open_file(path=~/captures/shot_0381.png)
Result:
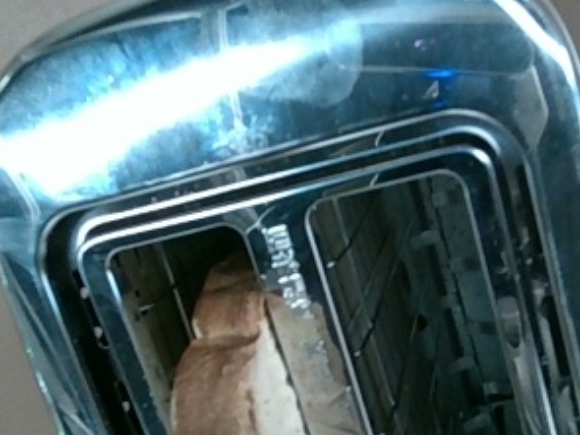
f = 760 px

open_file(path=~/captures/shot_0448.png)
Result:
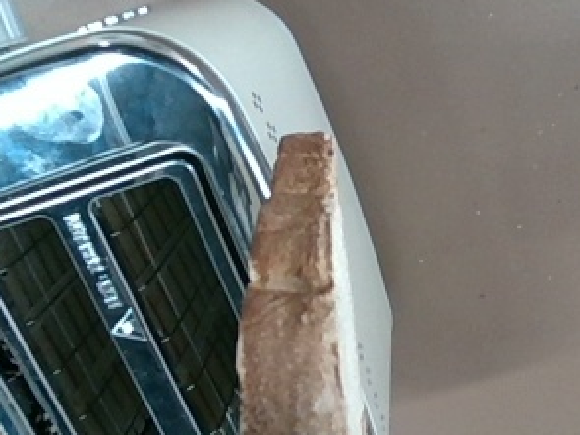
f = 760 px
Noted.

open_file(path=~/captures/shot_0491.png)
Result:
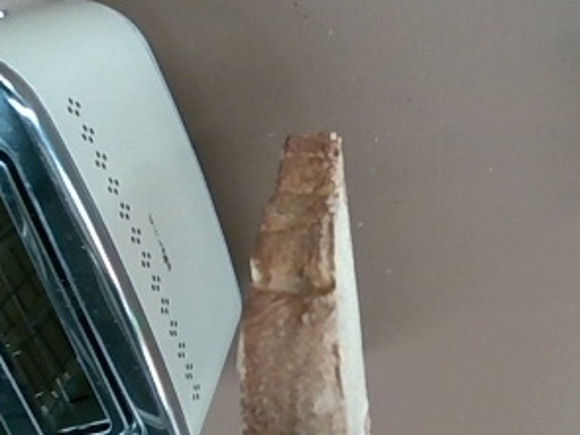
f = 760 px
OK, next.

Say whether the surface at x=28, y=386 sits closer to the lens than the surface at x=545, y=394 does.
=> Yes
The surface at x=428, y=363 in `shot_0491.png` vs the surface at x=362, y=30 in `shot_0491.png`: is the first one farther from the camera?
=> Yes
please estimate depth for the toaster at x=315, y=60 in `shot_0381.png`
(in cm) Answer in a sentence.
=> The range from the camera to the toaster at x=315, y=60 in `shot_0381.png` is 16.3cm.
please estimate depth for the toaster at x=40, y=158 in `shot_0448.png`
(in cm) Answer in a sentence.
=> Seen from the camera, the toaster at x=40, y=158 in `shot_0448.png` lies at a depth of 28.5cm.
